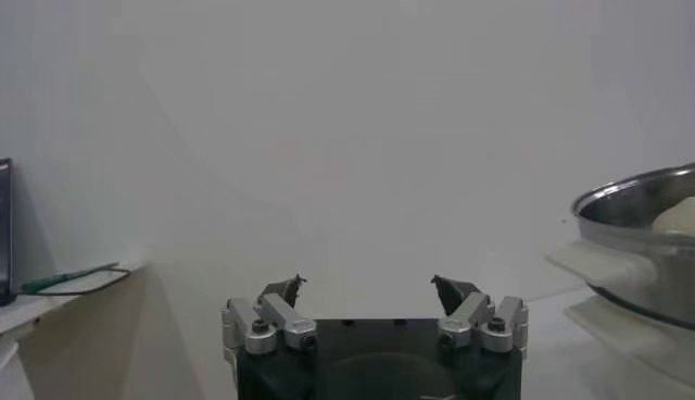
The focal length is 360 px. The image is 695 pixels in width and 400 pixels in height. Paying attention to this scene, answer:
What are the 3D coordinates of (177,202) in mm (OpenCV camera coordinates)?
(-321, 2, 664)

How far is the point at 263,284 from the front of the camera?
686mm

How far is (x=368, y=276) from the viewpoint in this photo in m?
0.673

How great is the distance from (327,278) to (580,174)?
48.9 centimetres

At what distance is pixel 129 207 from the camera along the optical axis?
0.671 m

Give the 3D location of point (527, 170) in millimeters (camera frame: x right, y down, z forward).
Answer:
(311, -55, 622)

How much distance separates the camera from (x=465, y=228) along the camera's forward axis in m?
0.647

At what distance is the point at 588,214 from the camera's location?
390 millimetres

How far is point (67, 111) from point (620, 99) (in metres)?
0.970

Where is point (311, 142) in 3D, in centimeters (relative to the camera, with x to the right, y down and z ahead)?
(-6.7, -10.3, 63.2)

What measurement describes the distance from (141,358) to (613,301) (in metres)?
0.822

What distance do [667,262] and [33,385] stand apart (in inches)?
43.28

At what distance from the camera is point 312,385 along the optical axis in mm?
129

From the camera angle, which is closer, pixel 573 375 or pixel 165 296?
pixel 573 375

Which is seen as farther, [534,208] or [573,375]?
[534,208]

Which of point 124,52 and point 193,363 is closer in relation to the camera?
point 124,52

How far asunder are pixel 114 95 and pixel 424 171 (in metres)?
0.570

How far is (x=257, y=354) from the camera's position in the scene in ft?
0.488

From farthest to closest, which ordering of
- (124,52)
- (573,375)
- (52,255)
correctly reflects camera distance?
(52,255), (124,52), (573,375)

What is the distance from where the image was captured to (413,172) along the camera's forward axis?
632 mm

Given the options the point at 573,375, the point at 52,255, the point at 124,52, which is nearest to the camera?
the point at 573,375

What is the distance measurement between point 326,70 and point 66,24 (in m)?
0.463

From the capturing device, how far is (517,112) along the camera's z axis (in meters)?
0.605
